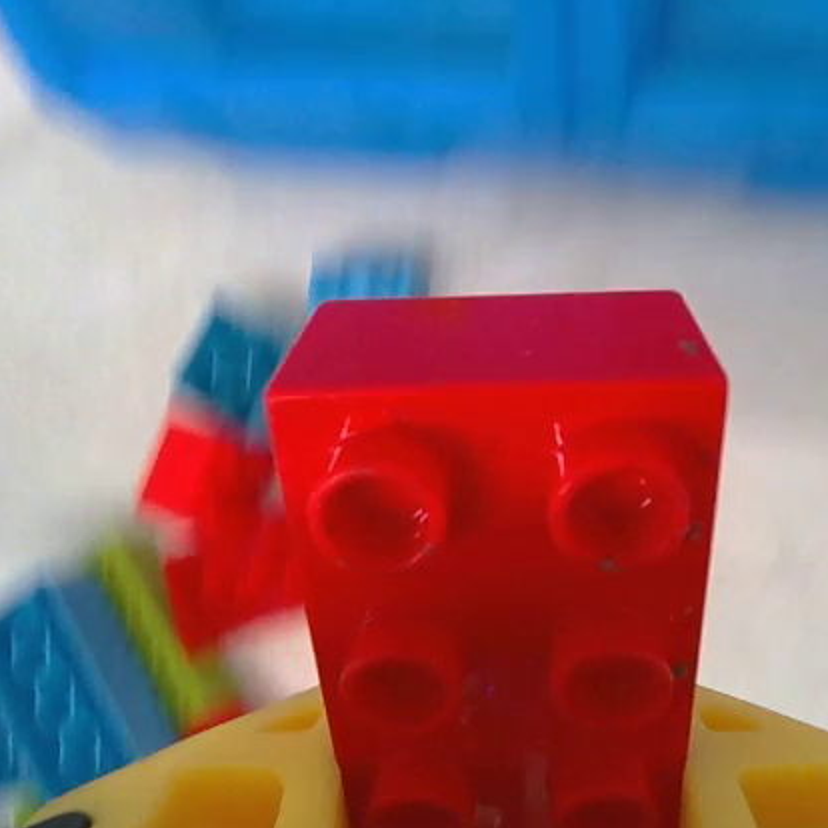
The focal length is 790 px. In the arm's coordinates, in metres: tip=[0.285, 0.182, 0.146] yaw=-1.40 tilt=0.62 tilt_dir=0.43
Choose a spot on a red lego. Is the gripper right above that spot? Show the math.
Red lego: pixel (499, 463)
Going straight down, the gripper lands at: (513, 727)
Gap right in the image ≈ 0.007 m
Gap up in the image ≈ 0.027 m
Image right, in the arm's axes = (cos(yaw), sin(yaw)) = (cos(-1.40), sin(-1.40)) = (0.170, -0.985)
Image up, in the arm's axes = (-sin(yaw), cos(yaw)) = (0.985, 0.170)
Move = gap right × image right + gap up × image up = 0.007 × (0.170, -0.985) + 0.027 × (0.985, 0.170) = (0.028, -0.002) m
New position = tip + move = (0.285, 0.182) + (0.028, -0.002) = (0.313, 0.180) m
Distance to move = √(0.028² + (-0.002)²) = 0.028 m
Lined up (within 0.02 m)? 0.028 ≥ 0.02, so no
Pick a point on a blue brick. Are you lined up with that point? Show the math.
Blue brick: pixel (233, 363)
Going straight down, the gripper lands at: (513, 727)
Gap right in the image ≈ -0.105 m
Gap up in the image ≈ 0.075 m
Image right, in the arm's axes = (cos(yaw), sin(yaw)) = (cos(-1.40), sin(-1.40)) = (0.170, -0.985)
Image up, in the arm's axes = (-sin(yaw), cos(yaw)) = (0.985, 0.170)
Move = gap right × image right + gap up × image up = -0.105 × (0.170, -0.985) + 0.075 × (0.985, 0.170) = (0.056, 0.116) m
New position = tip + move = (0.285, 0.182) + (0.056, 0.116) = (0.341, 0.298) m
Distance to move = √(0.056² + 0.116²) = 0.129 m
Lined up (within 0.02 m)? 0.129 ≥ 0.02, so no
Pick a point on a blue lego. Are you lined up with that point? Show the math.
Blue lego: pixel (81, 707)
Going straight down, the gripper lands at: (513, 727)
Gap right in the image ≈ -0.138 m
Gap up in the image ≈ -0.023 m (measured in the arm's xy plane; from this camera angle, the point appears above the landing spot)
Image right, in the arm's axes = (cos(yaw), sin(yaw)) = (cos(-1.40), sin(-1.40)) = (0.170, -0.985)
Image up, in the arm's axes = (-sin(yaw), cos(yaw)) = (0.985, 0.170)
Move = gap right × image right + gap up × image up = -0.138 × (0.170, -0.985) + (-0.023) × (0.985, 0.170) = (-0.046, 0.132) m
New position = tip + move = (0.285, 0.182) + (-0.046, 0.132) = (0.239, 0.314) m
Distance to move = √((-0.046)² + 0.132²) = 0.140 m
Lined up (within 0.02 m)? 0.140 ≥ 0.02, so no
